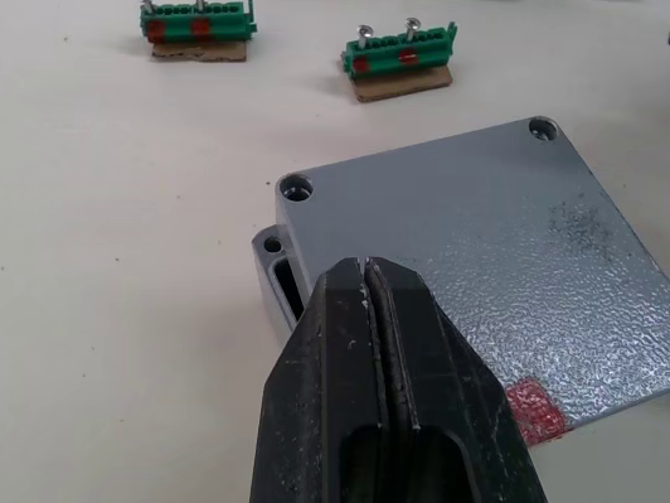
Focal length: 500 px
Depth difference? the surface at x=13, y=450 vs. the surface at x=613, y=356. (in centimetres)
2.5

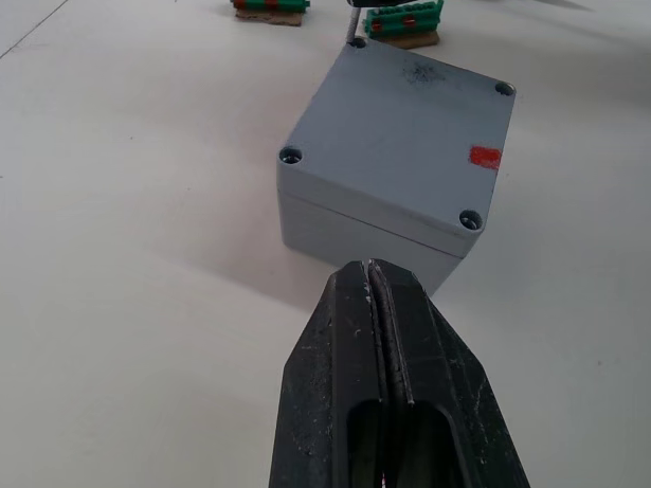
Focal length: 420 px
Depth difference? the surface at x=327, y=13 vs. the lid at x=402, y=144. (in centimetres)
12.2

